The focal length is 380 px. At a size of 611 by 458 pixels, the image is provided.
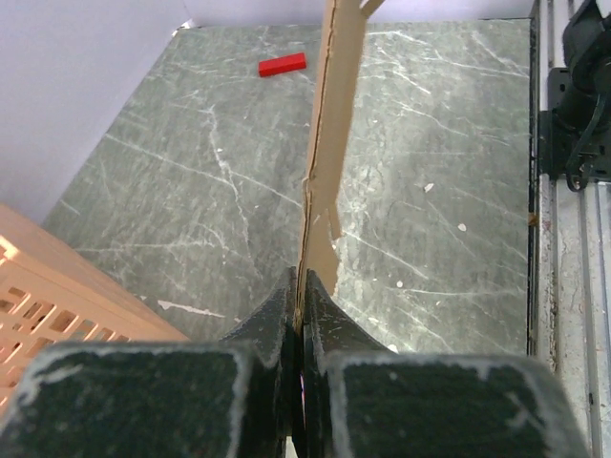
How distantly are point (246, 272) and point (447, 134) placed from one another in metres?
0.34

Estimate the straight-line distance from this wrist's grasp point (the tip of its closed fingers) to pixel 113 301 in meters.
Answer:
0.20

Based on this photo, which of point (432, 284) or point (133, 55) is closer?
point (432, 284)

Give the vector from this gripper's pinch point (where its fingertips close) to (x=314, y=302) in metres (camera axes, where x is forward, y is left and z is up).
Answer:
(-0.045, -0.002, -0.001)

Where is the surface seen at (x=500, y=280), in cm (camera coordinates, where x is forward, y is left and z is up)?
(41.3, -21.8, -5.4)

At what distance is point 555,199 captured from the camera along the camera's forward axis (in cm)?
44.7

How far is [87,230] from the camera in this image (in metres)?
0.58

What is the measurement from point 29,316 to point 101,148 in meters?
0.53

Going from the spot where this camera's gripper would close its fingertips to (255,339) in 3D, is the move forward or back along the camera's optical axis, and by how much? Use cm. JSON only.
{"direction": "back", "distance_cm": 6.9}

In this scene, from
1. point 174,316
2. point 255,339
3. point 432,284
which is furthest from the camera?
point 174,316

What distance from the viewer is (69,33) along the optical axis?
2.018 feet

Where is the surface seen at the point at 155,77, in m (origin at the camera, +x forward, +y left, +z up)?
(0.754, 0.304, 0.312)

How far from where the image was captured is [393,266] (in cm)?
44.6

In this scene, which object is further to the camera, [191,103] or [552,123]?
[191,103]

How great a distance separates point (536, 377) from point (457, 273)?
425 mm

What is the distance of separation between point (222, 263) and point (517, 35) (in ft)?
1.95

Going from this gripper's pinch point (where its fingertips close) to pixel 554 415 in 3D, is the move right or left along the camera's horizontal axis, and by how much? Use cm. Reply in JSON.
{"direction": "right", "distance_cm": 1.9}

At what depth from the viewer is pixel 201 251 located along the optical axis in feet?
1.68

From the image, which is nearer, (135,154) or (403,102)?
(403,102)

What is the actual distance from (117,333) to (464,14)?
0.74 m

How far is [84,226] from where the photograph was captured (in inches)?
22.96

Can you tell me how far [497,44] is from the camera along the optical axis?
60.4cm

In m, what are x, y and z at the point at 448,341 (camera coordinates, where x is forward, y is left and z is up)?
(0.392, -0.151, -0.115)

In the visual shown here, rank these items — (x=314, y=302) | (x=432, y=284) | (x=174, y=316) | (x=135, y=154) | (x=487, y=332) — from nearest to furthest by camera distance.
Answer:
1. (x=314, y=302)
2. (x=487, y=332)
3. (x=432, y=284)
4. (x=174, y=316)
5. (x=135, y=154)

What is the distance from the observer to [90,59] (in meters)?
0.66

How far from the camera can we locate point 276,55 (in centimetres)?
70.9

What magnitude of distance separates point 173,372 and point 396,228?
0.46m
